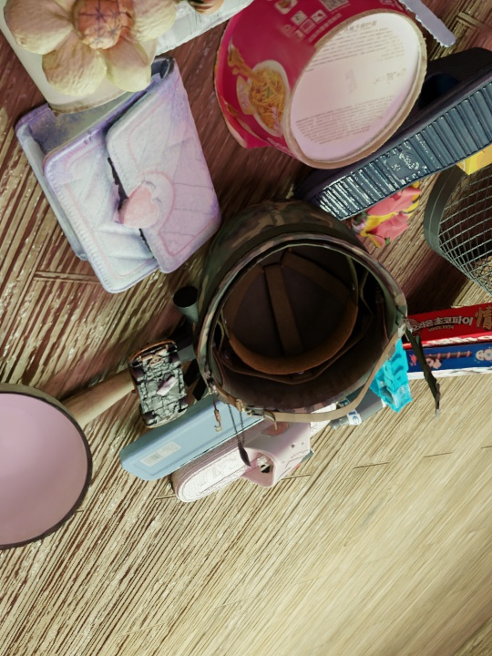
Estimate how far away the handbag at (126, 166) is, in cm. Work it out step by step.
Edge pixels: (43, 104), (117, 293)
Physical span across the line of sight ≈ 15.7 cm
Apparent span = sqrt((117 - 43)^2 + (293 - 104)^2) = 203 px
Focal length ≈ 840 px
Depth = focal length * physical span / apparent span = 840 * 15.7 / 203 = 65.0 cm
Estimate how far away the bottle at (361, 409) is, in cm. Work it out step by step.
Edge pixels: (330, 425), (377, 395)
Physical span across the line of sight ≈ 7.8 cm
Apparent span = sqrt((377 - 330)^2 + (425 - 395)^2) = 56 px
Depth = focal length * physical span / apparent span = 840 * 7.8 / 56 = 117.0 cm
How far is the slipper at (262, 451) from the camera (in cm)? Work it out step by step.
Edge pixels: (182, 502), (323, 421)
Physical span across the line of sight ≈ 21.0 cm
Apparent span = sqrt((323 - 182)^2 + (502 - 421)^2) = 163 px
Depth = focal length * physical span / apparent span = 840 * 21.0 / 163 = 108.2 cm
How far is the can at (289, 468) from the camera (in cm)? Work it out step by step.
Edge pixels: (268, 485), (313, 449)
Physical span across the line of sight ≈ 8.0 cm
Apparent span = sqrt((313 - 268)^2 + (485 - 449)^2) = 58 px
Depth = focal length * physical span / apparent span = 840 * 8.0 / 58 = 115.9 cm
